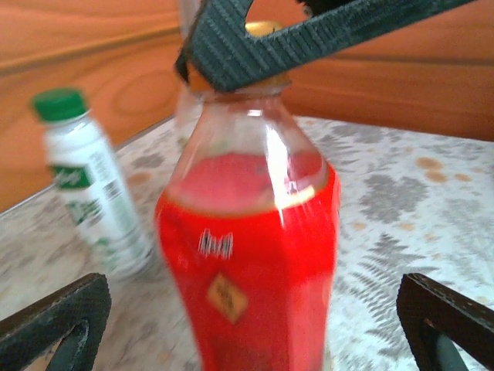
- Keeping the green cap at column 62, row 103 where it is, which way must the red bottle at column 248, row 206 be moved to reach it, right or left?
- Left
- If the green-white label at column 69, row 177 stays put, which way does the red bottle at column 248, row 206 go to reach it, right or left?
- Left
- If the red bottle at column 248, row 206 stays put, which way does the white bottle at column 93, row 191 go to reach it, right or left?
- Right
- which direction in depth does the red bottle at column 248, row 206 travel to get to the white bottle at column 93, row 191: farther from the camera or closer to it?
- Farther
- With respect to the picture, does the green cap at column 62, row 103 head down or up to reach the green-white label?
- Down
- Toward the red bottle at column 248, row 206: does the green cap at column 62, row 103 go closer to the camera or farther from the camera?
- Closer
